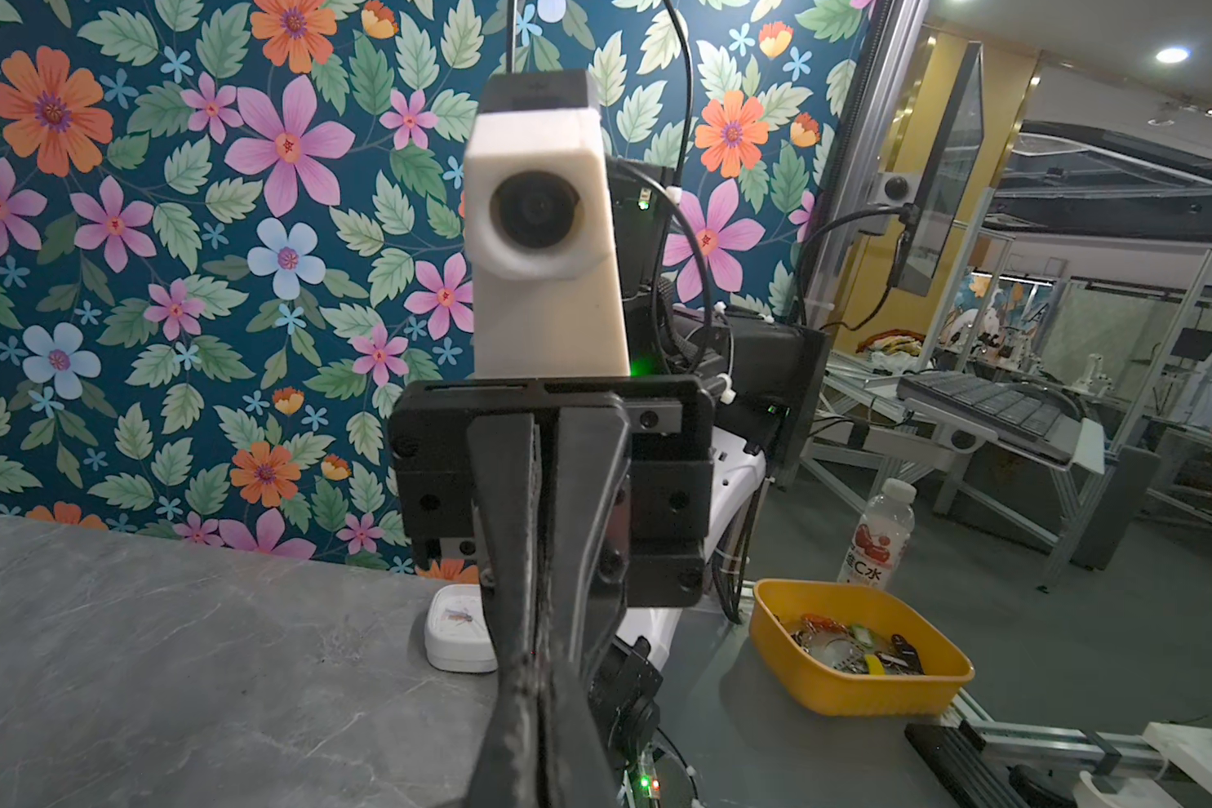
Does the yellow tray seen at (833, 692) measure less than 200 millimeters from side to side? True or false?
false
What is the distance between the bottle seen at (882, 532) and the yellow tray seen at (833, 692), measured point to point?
Around 285 millimeters.
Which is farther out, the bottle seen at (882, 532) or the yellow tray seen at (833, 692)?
The bottle is the more distant one.
